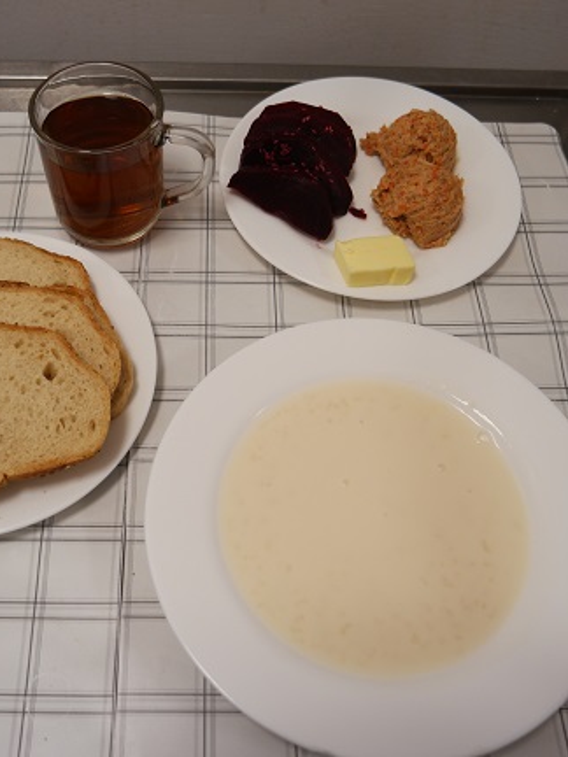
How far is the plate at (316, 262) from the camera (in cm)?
49.0
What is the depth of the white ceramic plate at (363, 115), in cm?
49.0
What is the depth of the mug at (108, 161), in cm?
45.5
